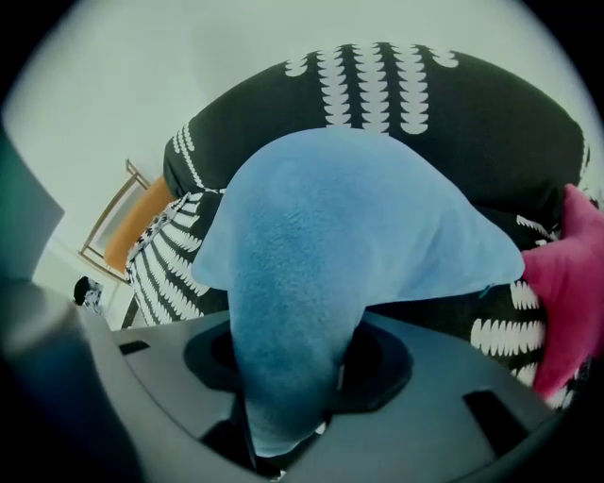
Comparing the spot at (174, 193) with the spot at (380, 122), the object at greater depth is the spot at (174, 193).
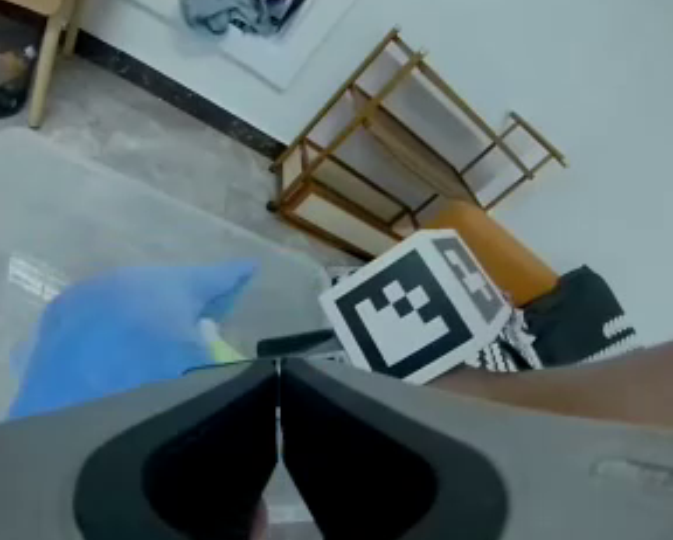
Comparing the spot at (351, 251) with the spot at (484, 307), the object at greater depth is the spot at (351, 251).
